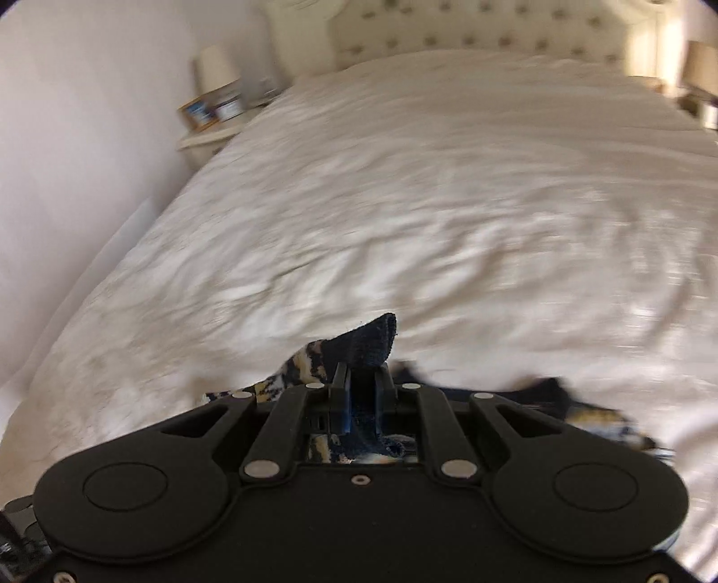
[request] Estimate the real-world distance between point column 475, row 26 and point column 296, row 572. (Unit: mm)
[reply] Approx. 1513 millimetres
[request] For the log: distance between point column 198, row 321 and point column 523, row 317 in mm?
[reply] Approx. 478 millimetres
[request] What is the depth value of point column 627, row 218 in mm?
[reply] Approx. 462 millimetres
[request] Let me know the depth of point column 198, row 321. (Unit: mm)
[reply] Approx. 490 millimetres
[request] Would you say point column 475, row 26 sits under 2200 millimetres away from the camera? (yes/no)
[reply] Yes
[request] Point column 337, row 54 is further than point column 492, row 267 by how much in mm?
[reply] Approx. 746 millimetres
[request] Not the pixel distance, the real one: how far is point column 492, row 267 from point column 337, row 54 in mm?
[reply] Approx. 1302 millimetres
